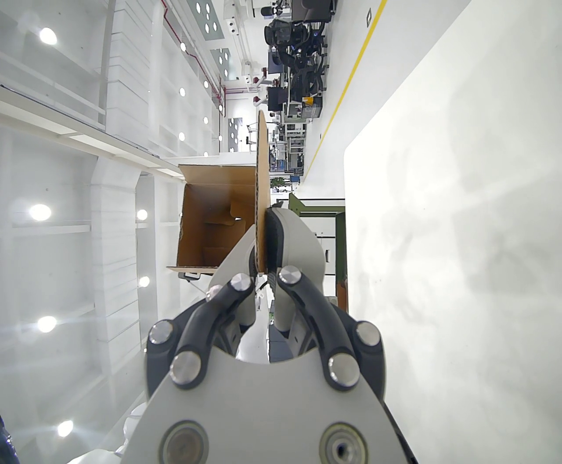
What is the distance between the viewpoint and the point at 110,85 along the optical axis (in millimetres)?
3124

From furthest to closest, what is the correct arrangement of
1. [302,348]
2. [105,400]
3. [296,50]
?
[105,400] → [296,50] → [302,348]

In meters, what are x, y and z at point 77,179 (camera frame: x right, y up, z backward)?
(-3.316, 0.673, -3.248)

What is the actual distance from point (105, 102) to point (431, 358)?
4.617 m

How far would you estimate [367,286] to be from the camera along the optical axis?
482mm

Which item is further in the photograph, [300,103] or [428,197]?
[300,103]

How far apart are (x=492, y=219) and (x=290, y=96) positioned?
282.5cm

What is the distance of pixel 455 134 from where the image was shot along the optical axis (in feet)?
0.739

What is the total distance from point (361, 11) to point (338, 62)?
53.9 centimetres

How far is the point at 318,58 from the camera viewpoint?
7.764ft

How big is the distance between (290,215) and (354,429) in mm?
88

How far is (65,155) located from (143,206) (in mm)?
1595

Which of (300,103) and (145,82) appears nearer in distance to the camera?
(300,103)

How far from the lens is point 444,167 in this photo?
9.60 inches

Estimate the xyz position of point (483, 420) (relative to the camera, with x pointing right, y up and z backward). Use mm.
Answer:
(212, -207, -179)

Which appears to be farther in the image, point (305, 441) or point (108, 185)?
point (108, 185)

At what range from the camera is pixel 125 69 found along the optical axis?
3.203 meters

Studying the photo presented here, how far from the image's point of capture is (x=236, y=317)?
3.17 inches

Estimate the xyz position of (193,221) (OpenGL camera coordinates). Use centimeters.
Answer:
(-8.3, -0.1, -20.5)

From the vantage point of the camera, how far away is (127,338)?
3636 mm

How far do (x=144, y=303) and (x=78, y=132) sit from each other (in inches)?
128.55

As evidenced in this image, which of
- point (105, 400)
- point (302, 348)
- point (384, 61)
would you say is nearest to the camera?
point (302, 348)

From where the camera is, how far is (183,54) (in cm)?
440.5
